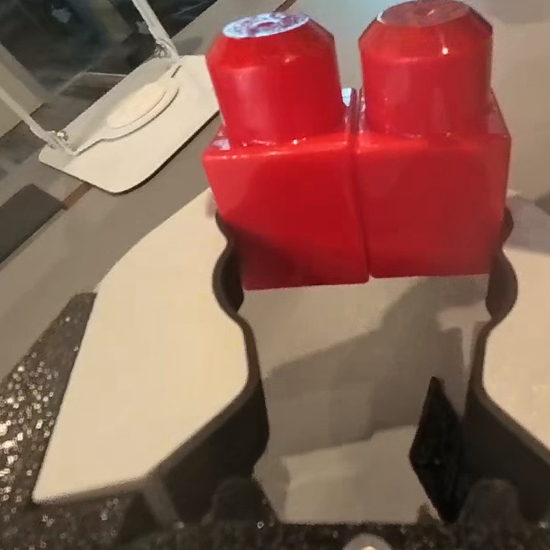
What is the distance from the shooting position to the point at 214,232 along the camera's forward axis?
0.109 m

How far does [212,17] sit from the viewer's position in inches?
22.64

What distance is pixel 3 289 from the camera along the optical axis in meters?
0.385

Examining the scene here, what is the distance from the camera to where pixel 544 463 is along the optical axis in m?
0.061

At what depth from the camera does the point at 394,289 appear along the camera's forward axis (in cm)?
20.1

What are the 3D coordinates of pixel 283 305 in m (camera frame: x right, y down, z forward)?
(0.006, 0.012, 0.230)

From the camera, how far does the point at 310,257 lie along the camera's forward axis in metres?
0.116

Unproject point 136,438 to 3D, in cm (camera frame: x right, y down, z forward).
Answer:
(-1.7, 2.1, 7.3)

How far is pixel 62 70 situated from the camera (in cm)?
376.7

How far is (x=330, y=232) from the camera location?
0.361 ft

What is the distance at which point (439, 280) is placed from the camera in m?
0.191

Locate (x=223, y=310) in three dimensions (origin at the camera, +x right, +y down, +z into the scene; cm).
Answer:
(-0.8, 0.6, 9.1)

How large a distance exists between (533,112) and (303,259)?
0.173 metres

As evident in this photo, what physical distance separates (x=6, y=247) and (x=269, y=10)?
328 millimetres
